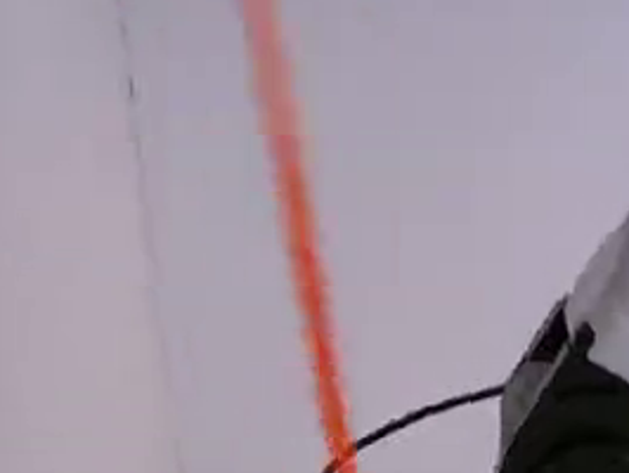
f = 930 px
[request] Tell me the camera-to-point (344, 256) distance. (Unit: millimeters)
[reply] 855 millimetres.
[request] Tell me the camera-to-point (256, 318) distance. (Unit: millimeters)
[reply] 890 millimetres.
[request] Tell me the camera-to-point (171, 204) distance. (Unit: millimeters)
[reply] 866 millimetres.
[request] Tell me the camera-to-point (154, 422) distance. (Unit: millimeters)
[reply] 898 millimetres.
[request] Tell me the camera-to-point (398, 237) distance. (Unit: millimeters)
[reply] 842 millimetres.
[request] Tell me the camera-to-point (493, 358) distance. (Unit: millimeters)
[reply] 864 millimetres.
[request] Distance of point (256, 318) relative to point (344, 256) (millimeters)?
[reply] 107 millimetres.
